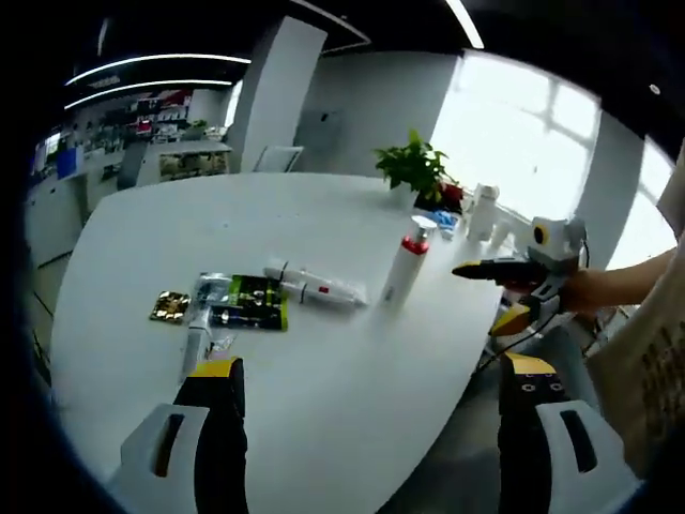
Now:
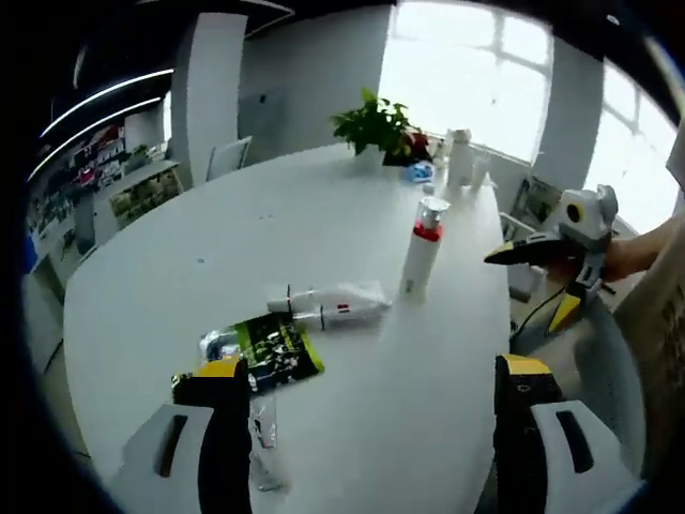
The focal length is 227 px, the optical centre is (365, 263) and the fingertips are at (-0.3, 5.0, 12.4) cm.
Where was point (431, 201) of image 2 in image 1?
[423, 221]
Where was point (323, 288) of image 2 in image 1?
[315, 273]
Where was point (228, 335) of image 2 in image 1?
[224, 280]
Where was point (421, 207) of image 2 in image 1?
[413, 225]
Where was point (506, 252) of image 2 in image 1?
[473, 266]
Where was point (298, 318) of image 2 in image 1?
[283, 285]
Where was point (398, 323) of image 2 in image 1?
[369, 321]
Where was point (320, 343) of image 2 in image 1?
[295, 310]
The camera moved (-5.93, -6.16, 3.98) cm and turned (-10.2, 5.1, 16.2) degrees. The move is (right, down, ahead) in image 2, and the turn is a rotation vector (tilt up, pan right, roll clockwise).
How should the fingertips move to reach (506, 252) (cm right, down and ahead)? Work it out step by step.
Same point in image 1: (473, 266)
Lens distortion: too large to triangulate
Depth ≈ 26.8 cm
Right of the camera ≈ 19.4 cm
Down from the camera ≈ -1.5 cm
Offset = (right, down, depth) - fingertips = (19.4, -1.5, 26.8) - (-0.3, 5.0, 12.4) = (19.7, -6.5, 14.4) cm
Between the fingers? no
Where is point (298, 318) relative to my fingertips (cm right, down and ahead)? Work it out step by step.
Same point in image 1: (283, 285)
Lens distortion: small
Corrected for the turn = (283, 285) rotated by (10.2, -5.1, -16.2) degrees = (265, 271)
Shift in y = 271 - 318 = -47 px
Pixels from centre = 271 - 263 = 8 px
Depth = (focal length · move down - pixels from centre · move ahead) / shift = (227 · (-6.16) - 8 · 3.98) / (-47) = (-1398.32 - 31.84) / (-47) = -1430.16 / (-47) = 30.4 cm
Right of the camera ≈ -9.5 cm
Down from the camera ≈ 7.8 cm
Offset = (right, down, depth) - fingertips = (-9.5, 7.8, 30.4) - (-0.3, 5.0, 12.4) = (-9.2, 2.8, 18.0) cm
Between the fingers? no
